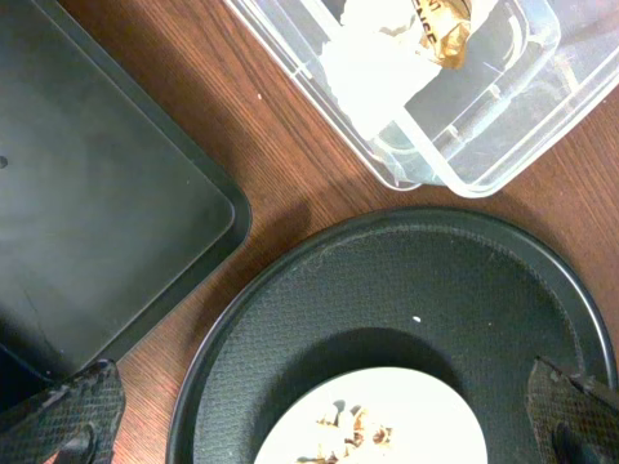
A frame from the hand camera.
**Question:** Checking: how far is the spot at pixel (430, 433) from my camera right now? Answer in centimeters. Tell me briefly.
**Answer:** The camera is 32.3 cm from the spot at pixel (430, 433).

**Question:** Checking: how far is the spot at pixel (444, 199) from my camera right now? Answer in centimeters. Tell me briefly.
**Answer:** The camera is 31.9 cm from the spot at pixel (444, 199).

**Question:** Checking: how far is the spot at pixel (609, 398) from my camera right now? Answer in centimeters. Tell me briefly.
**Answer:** The camera is 6.9 cm from the spot at pixel (609, 398).

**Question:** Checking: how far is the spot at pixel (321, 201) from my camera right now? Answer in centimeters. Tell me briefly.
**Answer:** The camera is 30.3 cm from the spot at pixel (321, 201).

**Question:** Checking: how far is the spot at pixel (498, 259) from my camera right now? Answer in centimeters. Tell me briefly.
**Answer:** The camera is 32.8 cm from the spot at pixel (498, 259).

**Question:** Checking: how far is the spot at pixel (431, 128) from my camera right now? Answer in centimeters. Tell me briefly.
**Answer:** The camera is 30.8 cm from the spot at pixel (431, 128).

